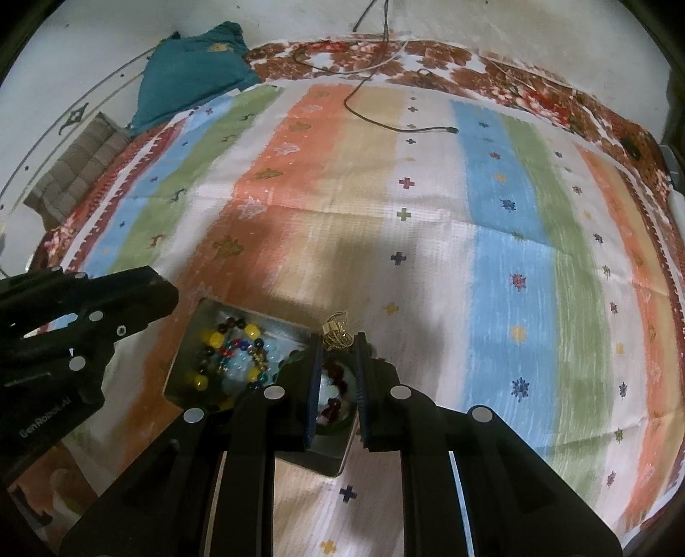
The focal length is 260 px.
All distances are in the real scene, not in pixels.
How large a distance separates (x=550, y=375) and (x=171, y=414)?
1.247 ft

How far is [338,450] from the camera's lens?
0.605 feet

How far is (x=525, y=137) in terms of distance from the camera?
0.38m

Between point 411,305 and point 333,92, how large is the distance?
491 mm

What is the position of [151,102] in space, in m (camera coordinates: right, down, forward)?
(-0.578, -0.542, 0.500)

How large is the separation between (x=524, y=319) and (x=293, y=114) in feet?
1.64

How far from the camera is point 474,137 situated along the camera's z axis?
0.37m

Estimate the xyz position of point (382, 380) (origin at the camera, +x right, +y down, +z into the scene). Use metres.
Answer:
(0.015, 0.036, 0.089)

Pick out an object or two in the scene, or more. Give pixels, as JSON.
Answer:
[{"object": "gold ring", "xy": [337, 332]}]

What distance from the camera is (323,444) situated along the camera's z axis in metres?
0.19

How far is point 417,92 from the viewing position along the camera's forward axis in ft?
1.51

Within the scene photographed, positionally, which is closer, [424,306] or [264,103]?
[424,306]

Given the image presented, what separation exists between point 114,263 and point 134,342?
16.4cm

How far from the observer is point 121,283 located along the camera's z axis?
0.307ft

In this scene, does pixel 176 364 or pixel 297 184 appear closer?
pixel 176 364

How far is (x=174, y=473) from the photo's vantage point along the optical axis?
0.135ft

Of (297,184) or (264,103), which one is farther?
(264,103)

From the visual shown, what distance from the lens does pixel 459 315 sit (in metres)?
0.23
